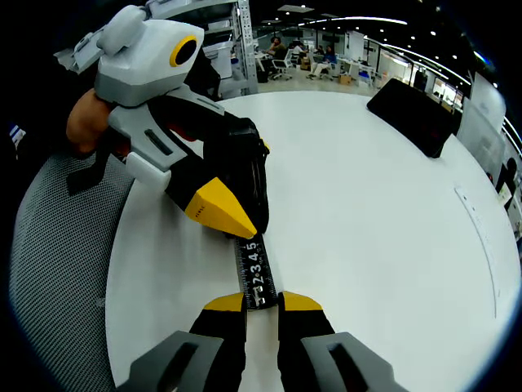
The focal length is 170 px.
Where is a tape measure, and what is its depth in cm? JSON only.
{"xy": [256, 279], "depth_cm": 11.2}
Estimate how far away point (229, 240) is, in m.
0.159
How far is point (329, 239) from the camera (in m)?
0.150
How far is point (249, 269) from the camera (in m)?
0.123
